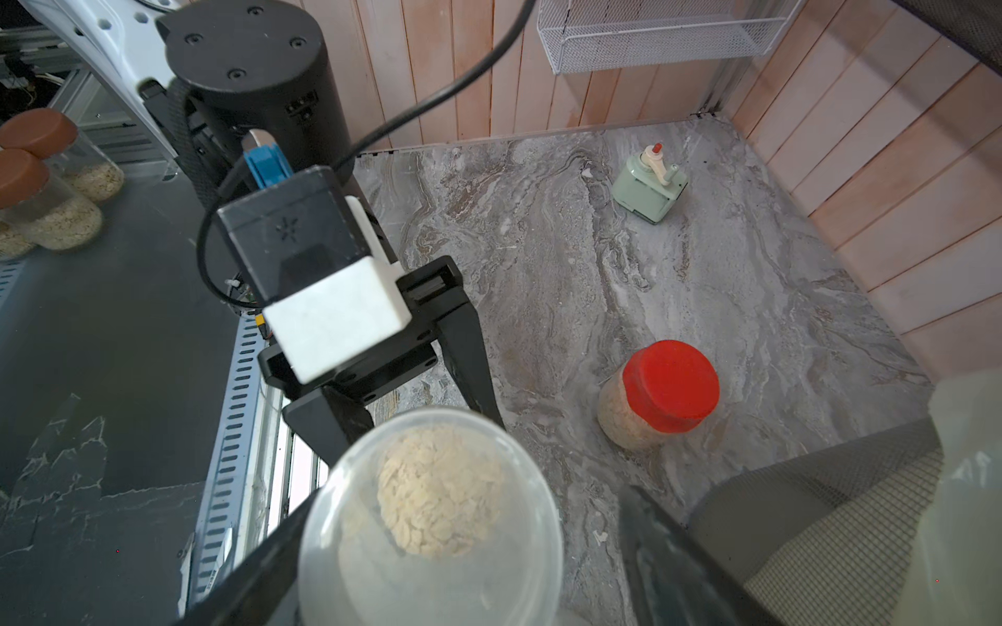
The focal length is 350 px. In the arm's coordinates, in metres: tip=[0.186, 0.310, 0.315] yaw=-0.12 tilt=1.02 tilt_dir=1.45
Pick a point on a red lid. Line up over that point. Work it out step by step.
Red lid: at (669, 376)
Going straight down, the gripper lands at: (480, 531)
Offset right in the image ≈ 0.155 m
Offset up in the image ≈ 0.102 m
Image right, in the arm's axes = (cos(yaw), sin(yaw)) = (cos(-0.12), sin(-0.12)) = (0.993, -0.120)
Image up, in the arm's axes = (-sin(yaw), cos(yaw)) = (0.120, 0.993)
Move = offset right * image right + offset up * image up = 0.155 * (0.993, -0.120) + 0.102 * (0.120, 0.993) = (0.166, 0.083) m
New position = tip + move = (0.186, 0.310) + (0.166, 0.083) = (0.352, 0.393) m
Distance to move = sqrt(0.166^2 + 0.083^2) = 0.186 m
Lined up already (within 0.02 m)? 0.186 >= 0.02, so no
